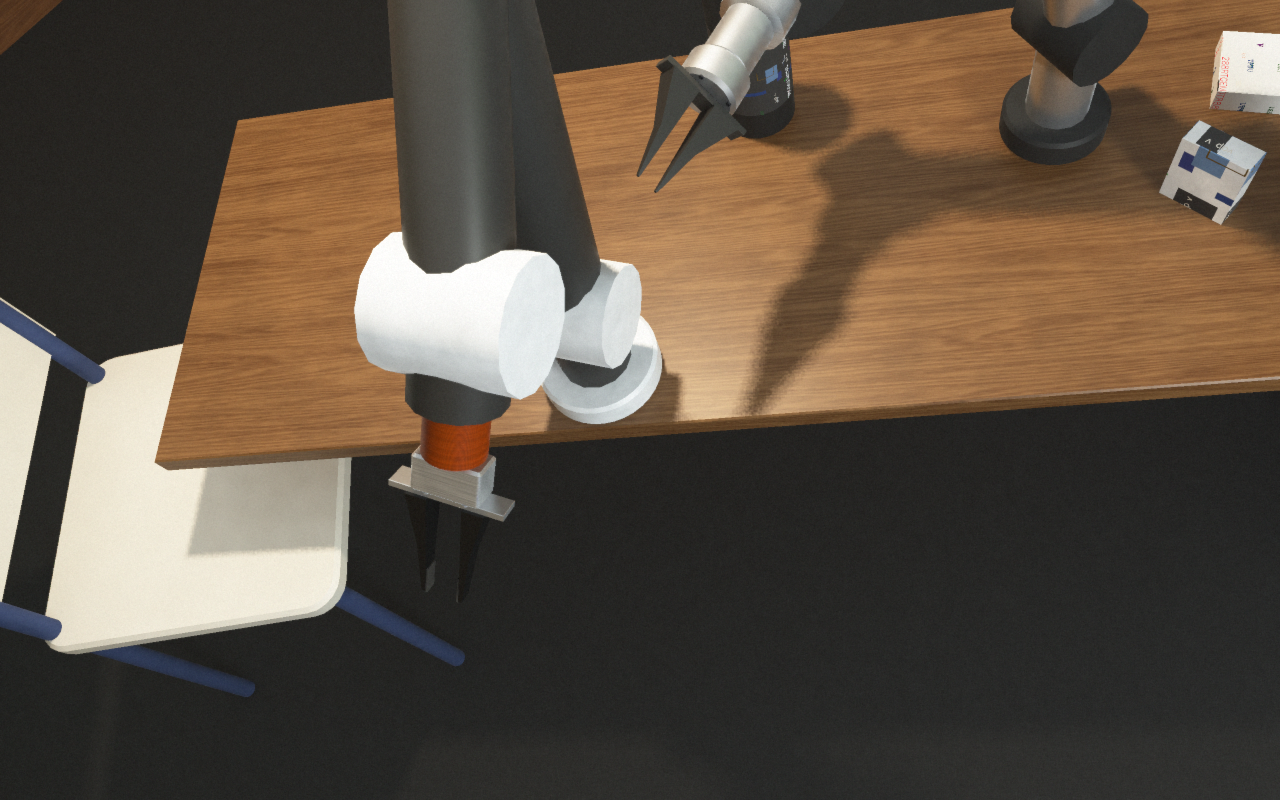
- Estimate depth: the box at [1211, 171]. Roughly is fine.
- Roughly 97 centimetres.
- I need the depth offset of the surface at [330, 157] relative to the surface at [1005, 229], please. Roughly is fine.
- Roughly 25 centimetres.
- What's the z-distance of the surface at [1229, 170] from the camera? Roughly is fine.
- Roughly 95 centimetres.
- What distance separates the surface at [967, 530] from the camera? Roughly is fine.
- Roughly 155 centimetres.
